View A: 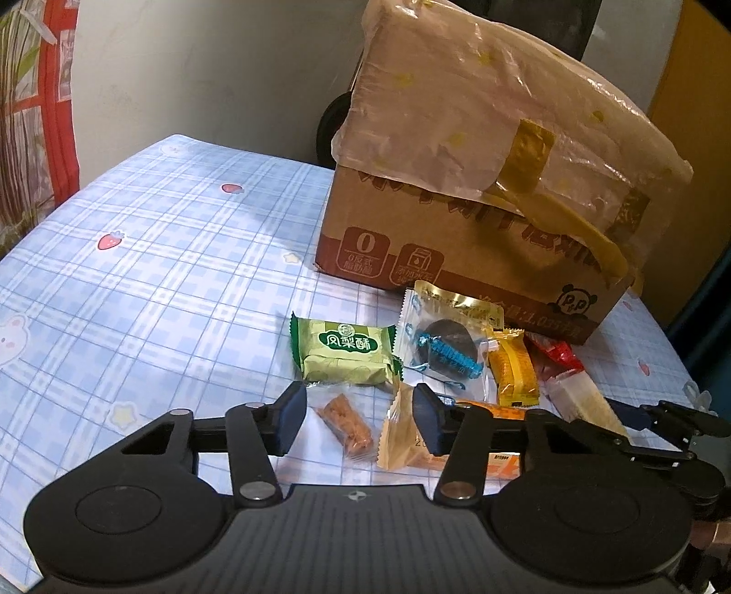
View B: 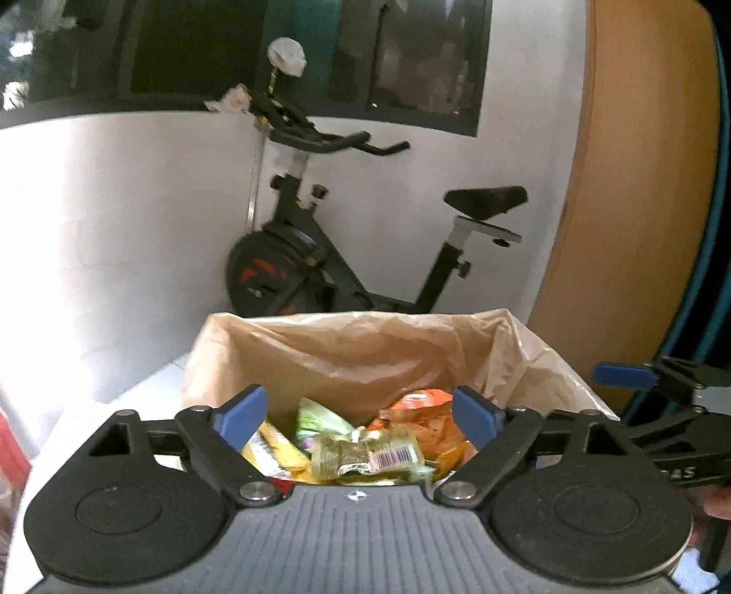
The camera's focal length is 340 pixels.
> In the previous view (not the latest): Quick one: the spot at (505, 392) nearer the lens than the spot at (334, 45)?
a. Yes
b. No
a
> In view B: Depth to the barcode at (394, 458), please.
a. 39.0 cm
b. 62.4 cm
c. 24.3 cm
c
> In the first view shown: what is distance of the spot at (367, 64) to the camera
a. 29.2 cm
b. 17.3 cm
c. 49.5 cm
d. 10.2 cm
b
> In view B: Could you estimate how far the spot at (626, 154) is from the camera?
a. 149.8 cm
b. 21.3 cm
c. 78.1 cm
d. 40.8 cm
d
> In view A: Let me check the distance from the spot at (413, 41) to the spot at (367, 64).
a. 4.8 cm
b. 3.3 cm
b
